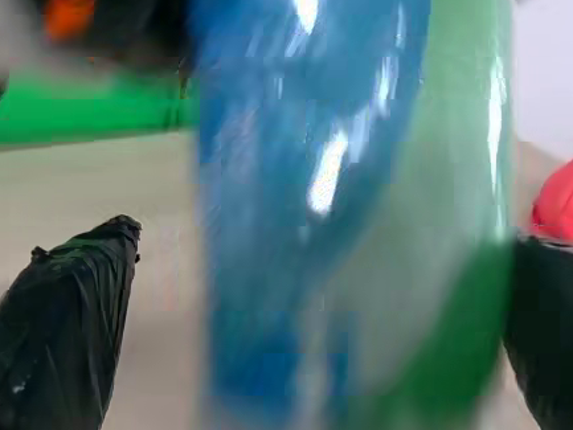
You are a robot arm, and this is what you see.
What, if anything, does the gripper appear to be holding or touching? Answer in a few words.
Possibly a shiny, multicoloured package; contact is unclear
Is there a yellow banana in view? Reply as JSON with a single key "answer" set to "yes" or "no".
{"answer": "no"}
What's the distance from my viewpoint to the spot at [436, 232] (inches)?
3.1
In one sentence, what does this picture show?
A blurry, shiny blue, green and whitish package fills the middle of a close-up view between two dark gripper fingers, with a pale surface, a bright green area and something red behind.
